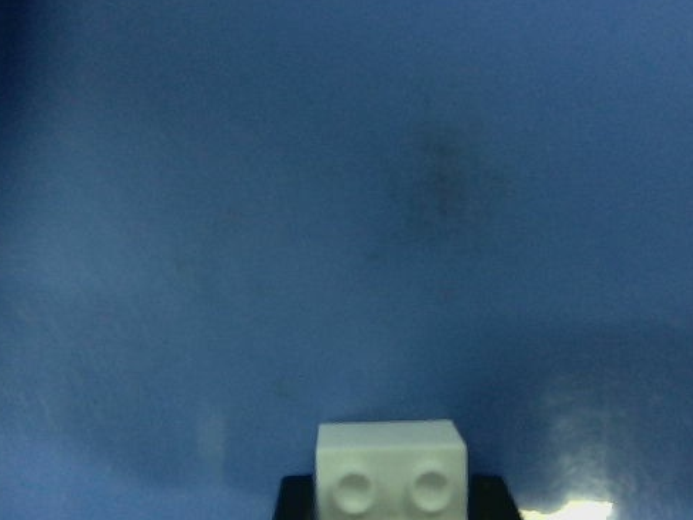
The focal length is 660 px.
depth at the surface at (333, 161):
0.157 m
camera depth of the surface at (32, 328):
0.159 m
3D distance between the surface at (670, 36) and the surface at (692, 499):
0.112 m
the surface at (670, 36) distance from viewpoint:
0.156 m
